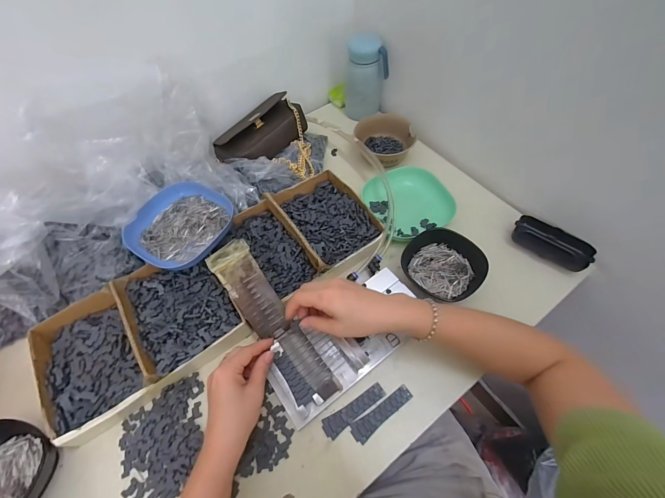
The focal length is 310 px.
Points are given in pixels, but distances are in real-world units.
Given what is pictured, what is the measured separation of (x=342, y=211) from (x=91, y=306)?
1.294 ft

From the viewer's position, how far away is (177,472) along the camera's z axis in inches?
13.84

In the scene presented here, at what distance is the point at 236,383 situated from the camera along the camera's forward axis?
1.087ft

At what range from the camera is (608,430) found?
0.25 meters

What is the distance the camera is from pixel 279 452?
364 millimetres

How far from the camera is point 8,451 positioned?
0.36 metres

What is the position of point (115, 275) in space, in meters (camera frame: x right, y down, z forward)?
(-0.309, 0.037, 0.442)

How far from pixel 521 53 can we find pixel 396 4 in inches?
11.30

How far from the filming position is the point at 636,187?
12.48 inches

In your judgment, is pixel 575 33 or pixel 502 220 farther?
pixel 502 220

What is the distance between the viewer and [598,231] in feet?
1.34

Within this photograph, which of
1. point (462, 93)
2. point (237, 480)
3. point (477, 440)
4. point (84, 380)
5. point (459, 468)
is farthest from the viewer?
point (477, 440)

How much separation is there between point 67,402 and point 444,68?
2.565 feet

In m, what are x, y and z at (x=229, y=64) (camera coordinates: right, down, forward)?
(-0.192, -0.343, 0.579)

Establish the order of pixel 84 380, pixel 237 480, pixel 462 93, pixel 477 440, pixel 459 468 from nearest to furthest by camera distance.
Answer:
pixel 237 480 → pixel 84 380 → pixel 459 468 → pixel 462 93 → pixel 477 440

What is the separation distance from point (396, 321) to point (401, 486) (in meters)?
0.30

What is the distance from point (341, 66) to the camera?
0.65 meters

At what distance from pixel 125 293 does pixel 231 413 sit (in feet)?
0.81

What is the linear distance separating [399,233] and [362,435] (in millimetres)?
293

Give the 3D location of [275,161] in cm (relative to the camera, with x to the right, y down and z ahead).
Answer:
(-9.9, -15.2, 54.2)

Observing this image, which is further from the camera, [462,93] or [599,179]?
[462,93]

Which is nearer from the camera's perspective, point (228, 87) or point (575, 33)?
point (575, 33)

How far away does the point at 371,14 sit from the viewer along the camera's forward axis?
2.157 feet
